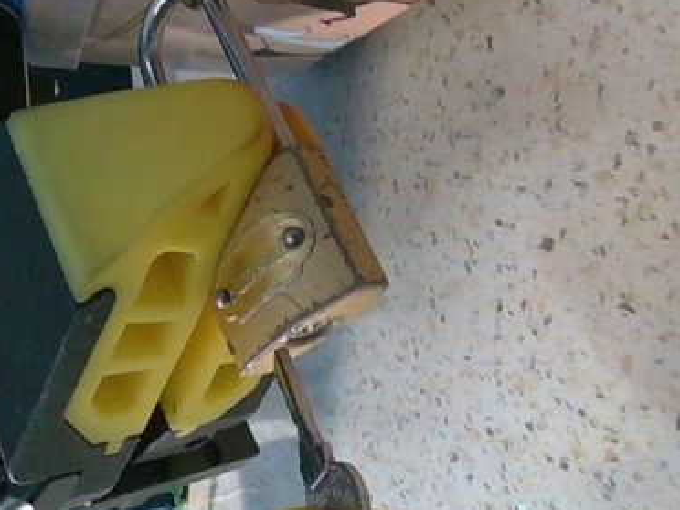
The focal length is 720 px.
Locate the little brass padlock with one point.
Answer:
(300,255)

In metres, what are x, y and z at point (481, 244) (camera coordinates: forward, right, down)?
(0.172, 0.034, -0.002)

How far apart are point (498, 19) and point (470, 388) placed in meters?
0.09

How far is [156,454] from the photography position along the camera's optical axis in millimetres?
147

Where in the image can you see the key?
[300,426]

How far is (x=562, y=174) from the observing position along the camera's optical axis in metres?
0.14

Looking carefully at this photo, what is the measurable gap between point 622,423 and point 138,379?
89 millimetres

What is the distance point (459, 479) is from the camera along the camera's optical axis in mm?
189

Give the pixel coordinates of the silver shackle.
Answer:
[176, 17]

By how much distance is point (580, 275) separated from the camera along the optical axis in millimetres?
141

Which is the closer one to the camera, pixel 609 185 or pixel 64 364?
pixel 64 364

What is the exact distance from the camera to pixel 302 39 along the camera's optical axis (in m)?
0.20

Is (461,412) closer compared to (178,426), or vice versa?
(178,426)

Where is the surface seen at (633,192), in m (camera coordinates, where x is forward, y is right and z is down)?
(0.127, 0.052, -0.011)

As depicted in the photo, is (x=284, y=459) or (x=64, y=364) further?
(x=284, y=459)

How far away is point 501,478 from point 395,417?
0.180ft

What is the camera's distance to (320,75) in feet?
0.84

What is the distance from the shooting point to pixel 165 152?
0.358 ft

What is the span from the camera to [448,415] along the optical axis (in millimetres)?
191
